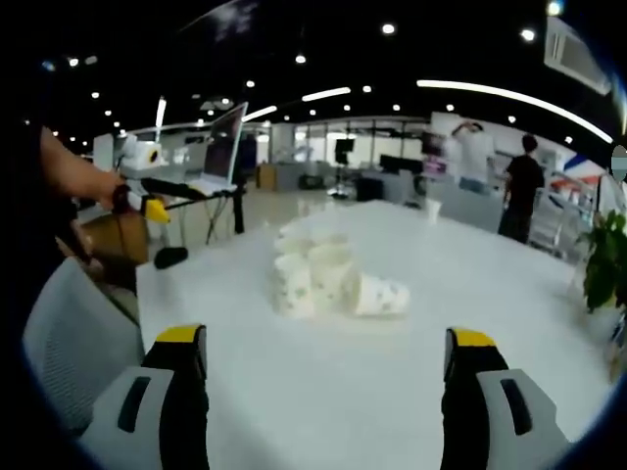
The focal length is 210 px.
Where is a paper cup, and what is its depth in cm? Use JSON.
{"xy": [292, 273], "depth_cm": 29.0}
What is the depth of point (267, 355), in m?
0.23
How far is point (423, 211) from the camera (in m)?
1.07
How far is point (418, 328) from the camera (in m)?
0.29
